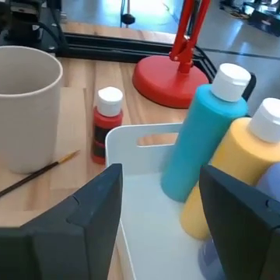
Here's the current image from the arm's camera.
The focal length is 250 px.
The along-axis distance from the fingertips to the white tray @ column 144, row 167 works out to 186 millimetres.
The left/right displacement of the white tray @ column 144, row 167 relative to the tool tip is 8 millimetres left.
